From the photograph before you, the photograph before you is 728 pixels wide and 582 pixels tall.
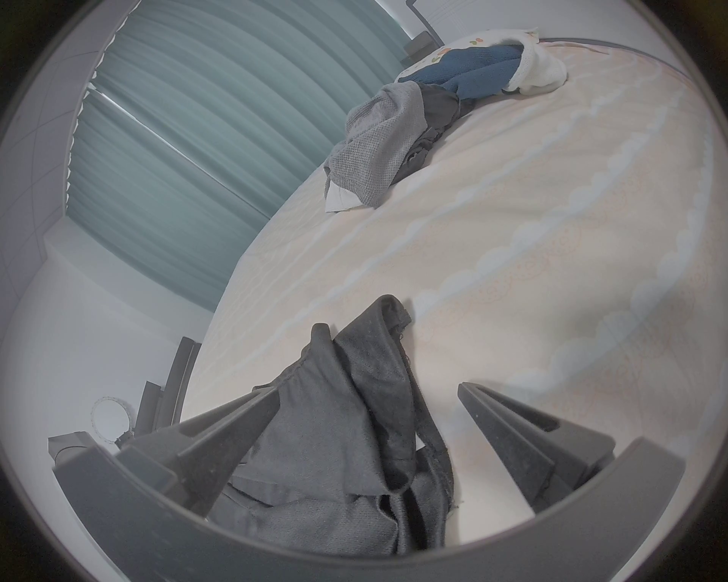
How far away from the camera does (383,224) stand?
0.218 m

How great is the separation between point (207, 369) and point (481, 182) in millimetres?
822

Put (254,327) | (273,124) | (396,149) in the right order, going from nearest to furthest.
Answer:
1. (396,149)
2. (254,327)
3. (273,124)

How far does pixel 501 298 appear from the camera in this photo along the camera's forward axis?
0.330 feet

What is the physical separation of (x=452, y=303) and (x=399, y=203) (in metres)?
0.148

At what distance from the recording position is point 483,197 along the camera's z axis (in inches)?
5.54

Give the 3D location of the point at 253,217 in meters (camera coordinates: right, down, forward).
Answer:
(-0.946, -0.629, 1.490)

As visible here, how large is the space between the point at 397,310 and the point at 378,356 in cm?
3.4

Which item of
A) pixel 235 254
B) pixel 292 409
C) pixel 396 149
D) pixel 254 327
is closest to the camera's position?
pixel 292 409

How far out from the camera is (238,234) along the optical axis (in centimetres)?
157.4

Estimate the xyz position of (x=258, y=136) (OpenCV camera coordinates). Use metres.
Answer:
(-0.742, -1.083, 1.056)

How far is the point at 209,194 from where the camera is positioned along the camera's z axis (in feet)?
4.120

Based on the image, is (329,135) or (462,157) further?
(329,135)

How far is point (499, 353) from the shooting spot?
0.291ft

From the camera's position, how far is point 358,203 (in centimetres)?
25.8

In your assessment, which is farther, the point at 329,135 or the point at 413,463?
the point at 329,135

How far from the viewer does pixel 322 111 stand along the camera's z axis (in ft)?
3.345

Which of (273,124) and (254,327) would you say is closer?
(254,327)

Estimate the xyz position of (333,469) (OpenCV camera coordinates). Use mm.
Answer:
(-19, 111, 96)

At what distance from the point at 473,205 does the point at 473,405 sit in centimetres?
14.8

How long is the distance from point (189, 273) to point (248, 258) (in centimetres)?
148.2

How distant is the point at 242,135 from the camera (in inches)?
40.18

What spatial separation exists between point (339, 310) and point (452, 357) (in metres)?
0.120
